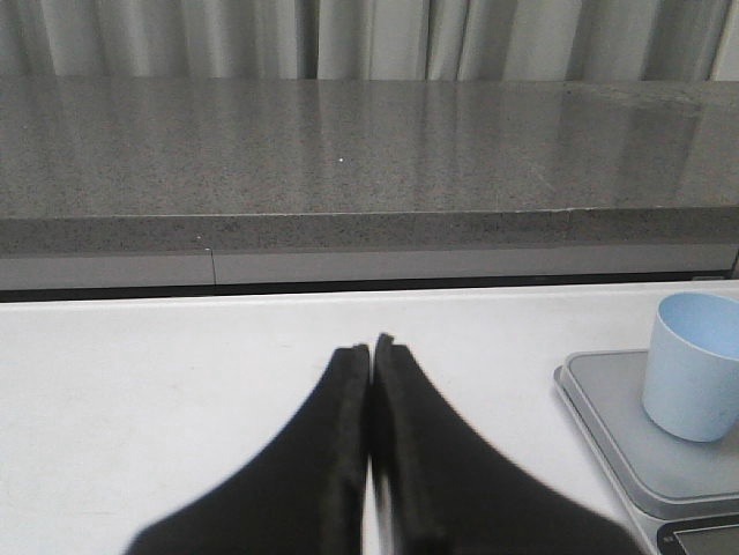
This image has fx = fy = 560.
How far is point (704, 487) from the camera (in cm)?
36.5
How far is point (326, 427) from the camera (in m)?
0.085
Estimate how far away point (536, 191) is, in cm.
62.9
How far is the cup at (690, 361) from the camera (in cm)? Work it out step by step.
True size ≈ 10.2 cm
Opposite edges: (690, 291), (690, 441)
Size in the image = 441 - 291 = 150 px
Distance = focal length · true size / size in the image = 560 · 10.2 / 150 = 38.1 cm
